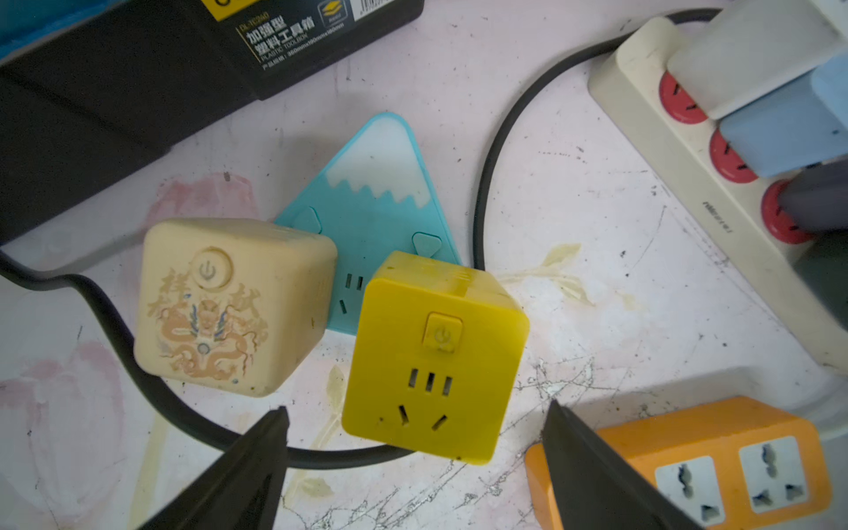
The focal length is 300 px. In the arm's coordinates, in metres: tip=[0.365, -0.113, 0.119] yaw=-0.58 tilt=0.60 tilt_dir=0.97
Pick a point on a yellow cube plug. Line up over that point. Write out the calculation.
Yellow cube plug: at (435, 358)
Where the gripper would land: (417, 411)
Offset right in the image ~ 0.006 m
Offset up in the image ~ 0.018 m
Image right, in the arm's axes = (cos(yaw), sin(yaw)) = (cos(-0.58), sin(-0.58)) = (0.836, -0.548)
Image up, in the arm's axes = (-sin(yaw), cos(yaw)) = (0.548, 0.836)
Move = offset right * image right + offset up * image up = 0.006 * (0.836, -0.548) + 0.018 * (0.548, 0.836) = (0.015, 0.012) m
Target = tip + move = (0.365, -0.113) + (0.015, 0.012) = (0.380, -0.101) m
Length of the move = sqrt(0.015**2 + 0.012**2) = 0.019 m
Lined up before moving (within 0.02 m)? 0.019 < 0.02, so yes
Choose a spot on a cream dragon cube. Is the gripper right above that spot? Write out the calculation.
Cream dragon cube: at (230, 307)
Where the gripper would land: (417, 411)
Offset right in the image ~ -0.067 m
Offset up in the image ~ 0.035 m
Image right, in the arm's axes = (cos(yaw), sin(yaw)) = (cos(-0.58), sin(-0.58)) = (0.836, -0.548)
Image up, in the arm's axes = (-sin(yaw), cos(yaw)) = (0.548, 0.836)
Move = offset right * image right + offset up * image up = -0.067 * (0.836, -0.548) + 0.035 * (0.548, 0.836) = (-0.037, 0.066) m
Target = tip + move = (0.365, -0.113) + (-0.037, 0.066) = (0.328, -0.047) m
Length of the move = sqrt((-0.037)**2 + 0.066**2) = 0.076 m
Lined up (within 0.02 m)? 0.076 >= 0.02, so no
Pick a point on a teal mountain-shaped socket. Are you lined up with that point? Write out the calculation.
Teal mountain-shaped socket: at (380, 183)
Where the gripper would land: (417, 411)
Offset right in the image ~ -0.019 m
Offset up in the image ~ 0.095 m
Image right, in the arm's axes = (cos(yaw), sin(yaw)) = (cos(-0.58), sin(-0.58)) = (0.836, -0.548)
Image up, in the arm's axes = (-sin(yaw), cos(yaw)) = (0.548, 0.836)
Move = offset right * image right + offset up * image up = -0.019 * (0.836, -0.548) + 0.095 * (0.548, 0.836) = (0.036, 0.090) m
Target = tip + move = (0.365, -0.113) + (0.036, 0.090) = (0.401, -0.023) m
Length of the move = sqrt(0.036**2 + 0.090**2) = 0.097 m
Lined up (within 0.02 m)? 0.097 >= 0.02, so no
